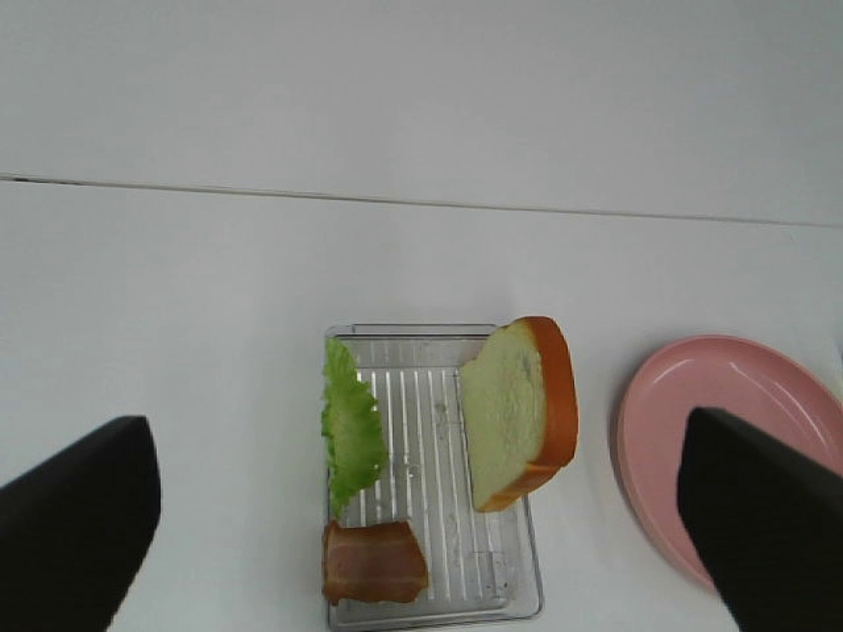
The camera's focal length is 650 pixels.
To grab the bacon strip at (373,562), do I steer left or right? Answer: Left
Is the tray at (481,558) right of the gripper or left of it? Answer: Right
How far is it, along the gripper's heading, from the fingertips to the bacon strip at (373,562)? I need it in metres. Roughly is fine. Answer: 0.24 m
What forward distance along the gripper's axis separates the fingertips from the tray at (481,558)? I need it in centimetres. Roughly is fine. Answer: 25 cm
